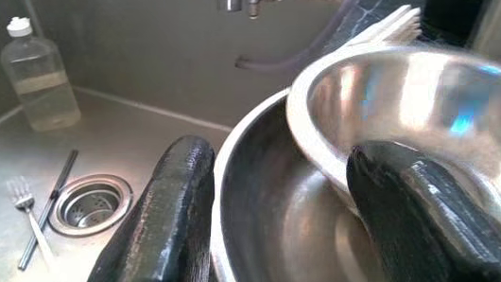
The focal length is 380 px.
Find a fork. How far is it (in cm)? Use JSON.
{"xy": [23, 198], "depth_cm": 48.2}
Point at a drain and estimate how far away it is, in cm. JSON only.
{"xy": [92, 202], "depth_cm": 48.3}
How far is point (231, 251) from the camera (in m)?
0.117
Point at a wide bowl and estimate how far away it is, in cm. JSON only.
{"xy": [457, 106], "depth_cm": 16.5}
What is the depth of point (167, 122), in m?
0.590
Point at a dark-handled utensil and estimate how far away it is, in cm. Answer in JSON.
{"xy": [29, 251], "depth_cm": 42.5}
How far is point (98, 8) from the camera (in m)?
0.537
